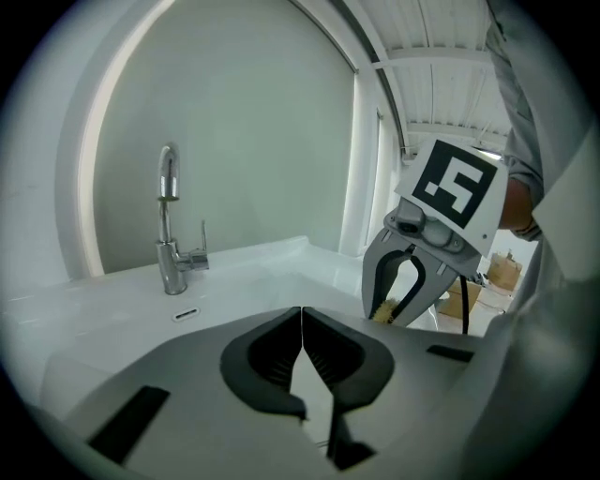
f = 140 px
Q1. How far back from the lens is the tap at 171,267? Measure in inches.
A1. 8.2in

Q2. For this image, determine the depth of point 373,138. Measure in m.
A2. 1.068m

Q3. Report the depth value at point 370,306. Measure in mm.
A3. 142mm

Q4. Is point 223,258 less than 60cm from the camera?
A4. yes

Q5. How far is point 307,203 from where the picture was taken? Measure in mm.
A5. 821mm

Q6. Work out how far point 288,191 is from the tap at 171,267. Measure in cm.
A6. 58.6cm

